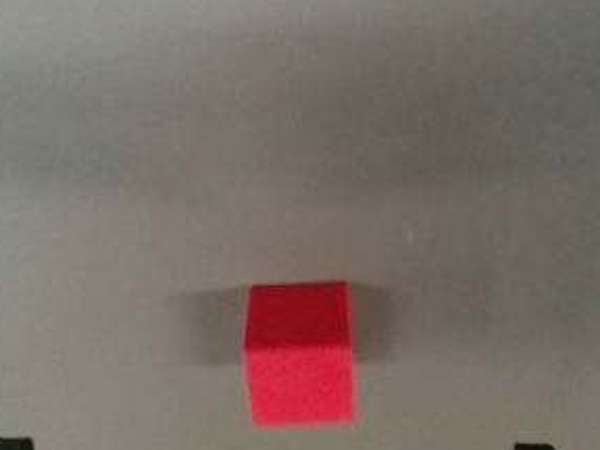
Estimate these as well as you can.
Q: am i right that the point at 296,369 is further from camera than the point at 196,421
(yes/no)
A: No
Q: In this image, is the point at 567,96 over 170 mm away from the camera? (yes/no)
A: Yes
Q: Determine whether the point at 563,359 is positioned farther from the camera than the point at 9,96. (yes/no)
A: Yes
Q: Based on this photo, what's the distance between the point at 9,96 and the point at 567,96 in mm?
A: Roughly 174 mm
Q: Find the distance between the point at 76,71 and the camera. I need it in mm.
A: Roughly 247 mm
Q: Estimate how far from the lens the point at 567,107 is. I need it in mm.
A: Roughly 248 mm
